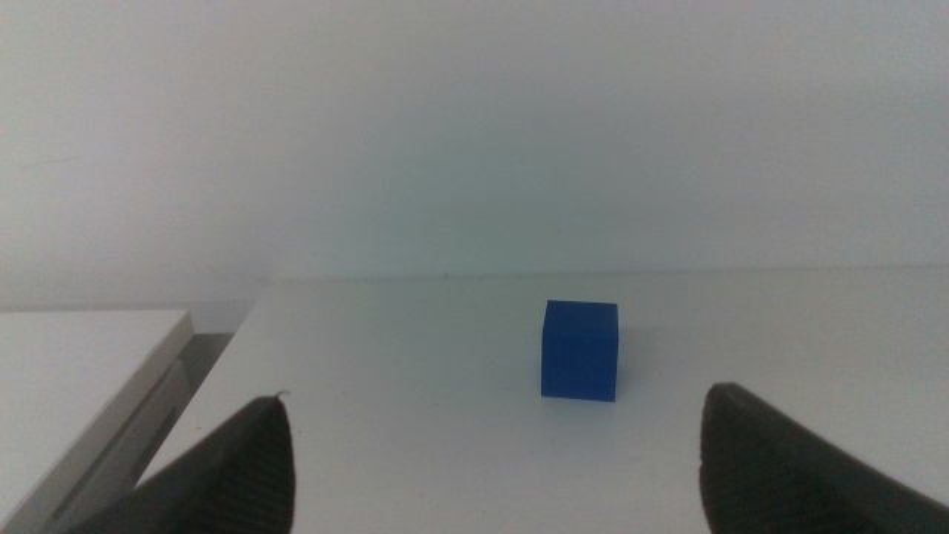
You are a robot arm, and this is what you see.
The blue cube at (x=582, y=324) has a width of 49 millimetres.
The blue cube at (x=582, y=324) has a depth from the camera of 456 millimetres.
